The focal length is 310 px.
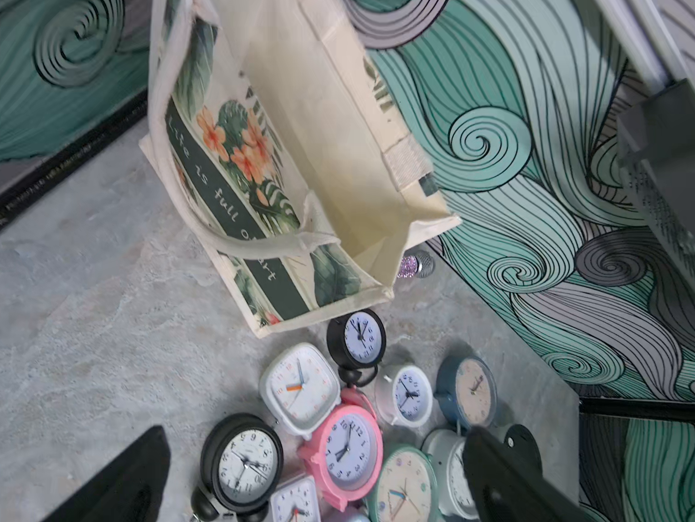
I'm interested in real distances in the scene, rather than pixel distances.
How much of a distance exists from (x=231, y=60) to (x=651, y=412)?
108.7 centimetres

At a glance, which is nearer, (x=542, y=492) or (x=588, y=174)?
(x=542, y=492)

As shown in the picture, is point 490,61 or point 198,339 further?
point 490,61

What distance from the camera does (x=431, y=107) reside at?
0.509 metres

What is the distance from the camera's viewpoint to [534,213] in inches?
22.81

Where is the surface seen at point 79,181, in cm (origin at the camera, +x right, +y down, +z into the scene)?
(-31.9, -8.9, 33.2)

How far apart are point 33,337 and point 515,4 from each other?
637mm

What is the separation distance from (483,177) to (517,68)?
16.7 centimetres

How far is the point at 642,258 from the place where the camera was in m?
0.565

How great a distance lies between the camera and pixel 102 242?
0.331 m

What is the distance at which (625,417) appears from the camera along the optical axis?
826mm

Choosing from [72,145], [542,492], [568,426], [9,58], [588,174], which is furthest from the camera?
[568,426]

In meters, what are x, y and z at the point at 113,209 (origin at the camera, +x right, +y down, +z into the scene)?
(-0.287, -0.059, 0.346)

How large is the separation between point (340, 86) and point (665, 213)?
348 mm

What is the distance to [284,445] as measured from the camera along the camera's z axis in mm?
395

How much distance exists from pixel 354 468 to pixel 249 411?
162mm

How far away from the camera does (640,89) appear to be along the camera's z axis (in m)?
0.410

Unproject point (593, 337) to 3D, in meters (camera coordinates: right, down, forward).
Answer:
(0.536, 0.157, 0.735)

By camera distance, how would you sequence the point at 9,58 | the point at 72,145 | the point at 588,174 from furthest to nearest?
the point at 588,174
the point at 72,145
the point at 9,58

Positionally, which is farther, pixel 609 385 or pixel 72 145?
pixel 609 385

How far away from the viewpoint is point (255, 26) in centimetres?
24.8

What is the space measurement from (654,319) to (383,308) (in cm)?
52.0

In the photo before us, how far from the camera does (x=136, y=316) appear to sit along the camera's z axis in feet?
1.087
